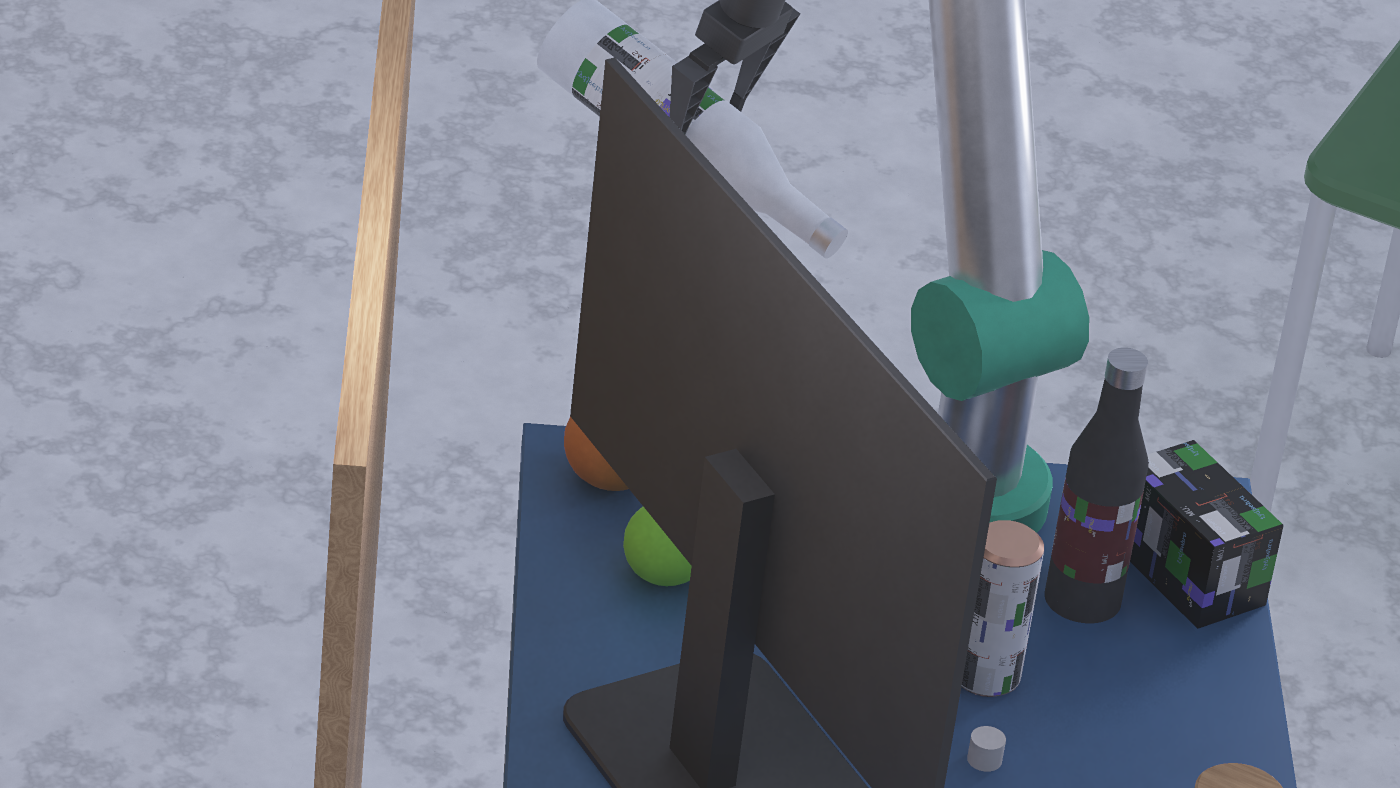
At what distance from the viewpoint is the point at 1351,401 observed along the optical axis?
507.9 cm

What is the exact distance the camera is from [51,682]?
4.500m

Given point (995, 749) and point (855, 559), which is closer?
point (855, 559)

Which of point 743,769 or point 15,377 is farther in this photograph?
point 15,377

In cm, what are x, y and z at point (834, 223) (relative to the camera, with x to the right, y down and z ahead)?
(11.1, -14.1, 378.8)

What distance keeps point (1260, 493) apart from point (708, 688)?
1679mm

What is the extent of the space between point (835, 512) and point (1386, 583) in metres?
1.849

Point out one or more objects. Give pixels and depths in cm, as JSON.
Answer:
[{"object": "box", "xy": [1204, 537], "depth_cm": 349.3}, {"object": "can", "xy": [1003, 609], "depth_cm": 338.9}]

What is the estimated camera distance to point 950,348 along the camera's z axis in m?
3.497

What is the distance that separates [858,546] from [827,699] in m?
0.144

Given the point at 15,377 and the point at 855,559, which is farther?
the point at 15,377

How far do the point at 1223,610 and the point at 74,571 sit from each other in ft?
4.957

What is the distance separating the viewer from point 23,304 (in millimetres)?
4988

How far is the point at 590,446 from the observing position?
140.02 inches

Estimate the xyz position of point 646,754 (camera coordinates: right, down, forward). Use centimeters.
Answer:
(-3.9, 26.2, 334.2)

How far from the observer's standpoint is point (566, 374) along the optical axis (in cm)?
498.0

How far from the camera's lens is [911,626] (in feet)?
9.948

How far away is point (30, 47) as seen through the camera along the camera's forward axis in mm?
5389
